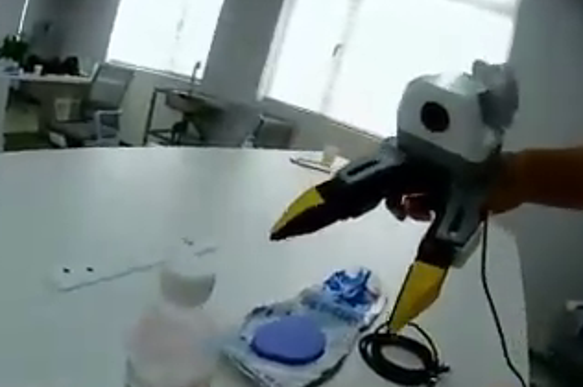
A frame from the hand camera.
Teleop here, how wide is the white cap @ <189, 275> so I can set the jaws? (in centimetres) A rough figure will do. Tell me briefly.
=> The span of the white cap @ <189, 275> from edge to edge is 3 cm.
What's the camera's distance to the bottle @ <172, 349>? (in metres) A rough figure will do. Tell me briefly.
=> The bottle @ <172, 349> appears at a camera distance of 0.22 m.
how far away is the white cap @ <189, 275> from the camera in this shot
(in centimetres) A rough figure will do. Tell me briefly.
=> From where the picture was taken, the white cap @ <189, 275> is about 21 cm away.
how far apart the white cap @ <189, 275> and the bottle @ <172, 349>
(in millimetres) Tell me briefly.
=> The straight-line distance between the white cap @ <189, 275> and the bottle @ <172, 349> is 48 mm.
